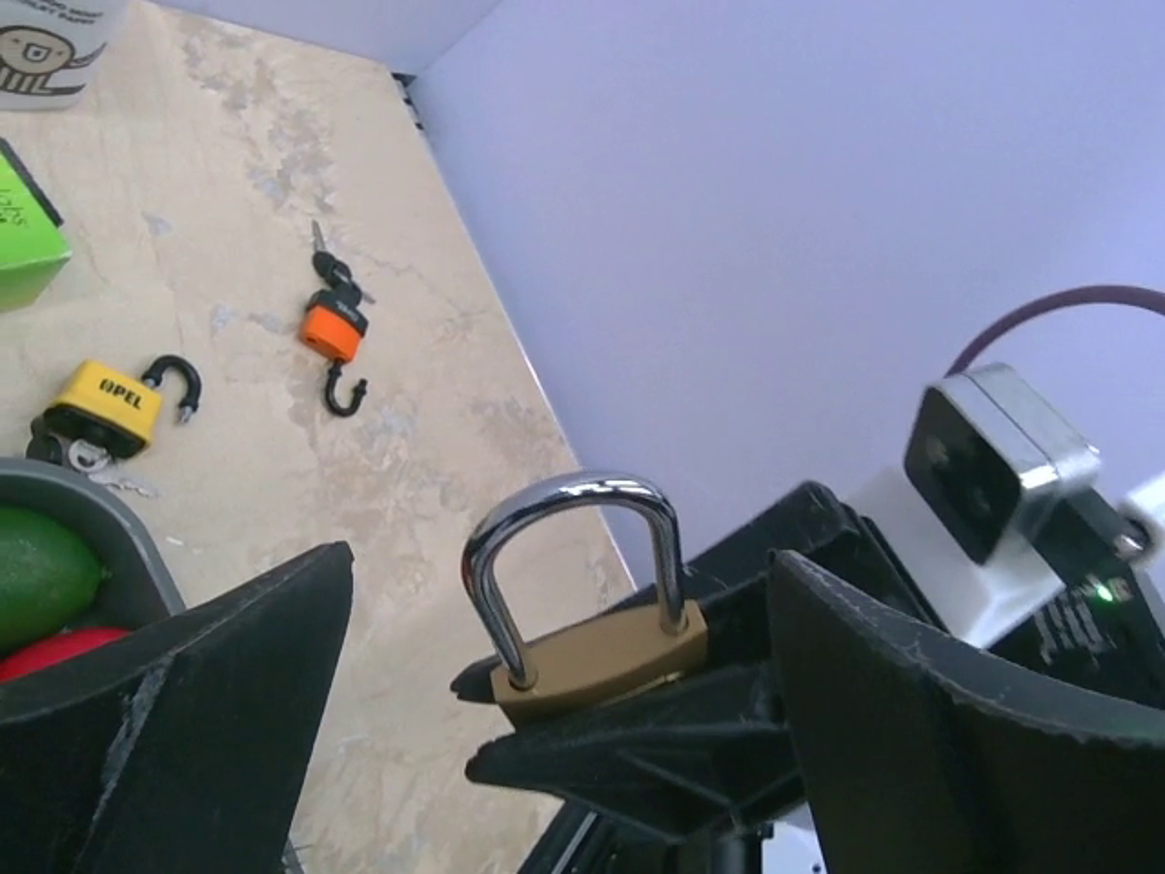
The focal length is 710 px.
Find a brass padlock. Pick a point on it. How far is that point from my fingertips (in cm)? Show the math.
Where the fingertips would meet: pixel (554, 560), depth ≈ 14.8 cm
Brass padlock: pixel (608, 656), depth ≈ 18.4 cm
Forward = object depth - fingertip depth = 18.4 - 14.8 = 3.6 cm
Right of the fingertips ≈ 1.2 cm
Down from the fingertips ≈ 3.1 cm
Distance = √(forward² + right² + down²) = √(3.6² + 1.2² + 3.1²) = 4.9 cm
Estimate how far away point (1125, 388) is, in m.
0.572
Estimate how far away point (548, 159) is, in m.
0.753
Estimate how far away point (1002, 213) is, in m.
0.583
